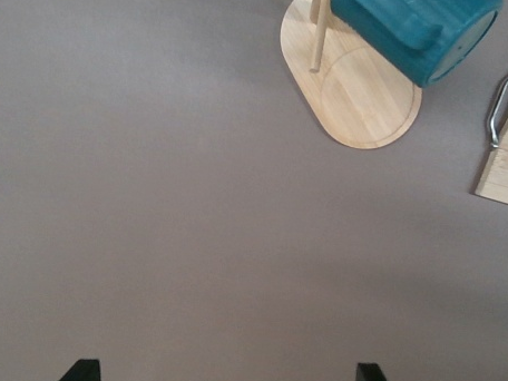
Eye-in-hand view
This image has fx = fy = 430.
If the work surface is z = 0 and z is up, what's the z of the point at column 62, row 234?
approximately 0.0cm

